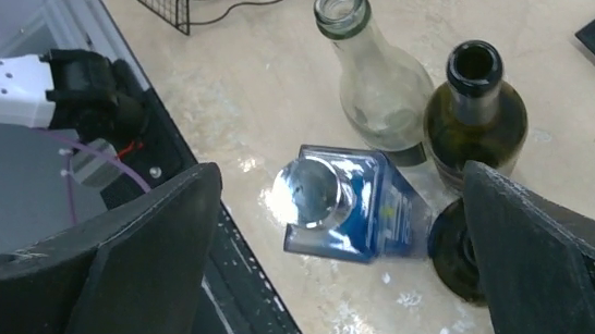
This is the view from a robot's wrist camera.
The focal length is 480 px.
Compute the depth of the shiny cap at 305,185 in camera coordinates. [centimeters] About 22.2 cm
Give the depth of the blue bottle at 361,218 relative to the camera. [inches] About 9.3 in
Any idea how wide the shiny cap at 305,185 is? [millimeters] About 25 mm
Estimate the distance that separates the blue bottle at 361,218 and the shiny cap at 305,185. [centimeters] About 3.6 cm
